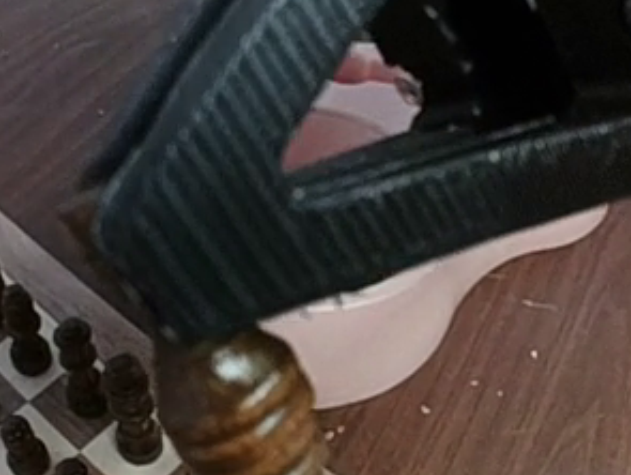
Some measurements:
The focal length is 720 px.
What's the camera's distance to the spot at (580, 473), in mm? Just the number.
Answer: 284
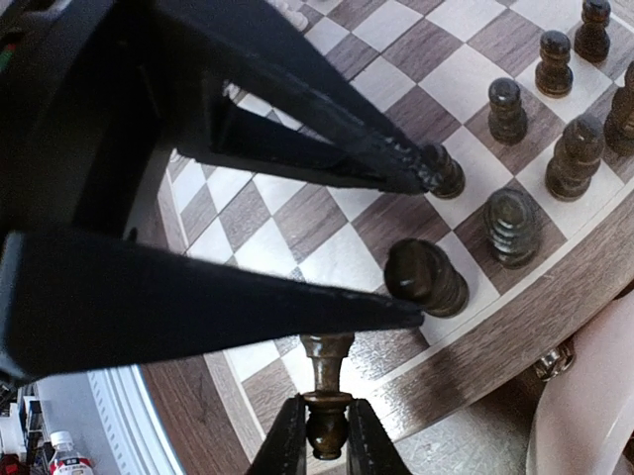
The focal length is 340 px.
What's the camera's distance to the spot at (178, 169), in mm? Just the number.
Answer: 222
